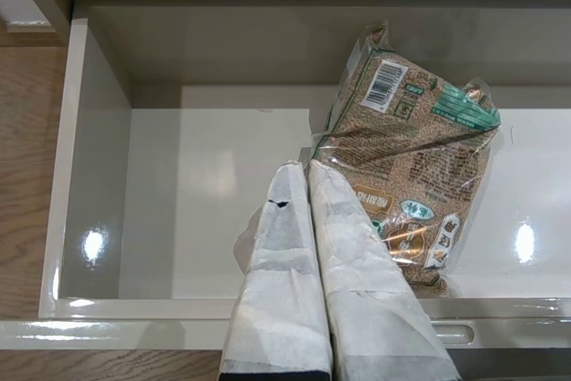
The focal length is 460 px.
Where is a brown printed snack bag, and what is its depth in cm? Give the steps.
Pixel: (412, 127)
Edges: (323, 132), (479, 184)
Size in the image = √((479 − 323)² + (184 − 132)²) = 164 px
Real size ≈ 17.9 cm
Distance = focal length × real size / size in the image = 460 × 17.9 / 164 = 50.2 cm
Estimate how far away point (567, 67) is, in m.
0.53
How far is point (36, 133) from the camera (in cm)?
100.8
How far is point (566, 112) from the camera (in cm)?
57.4
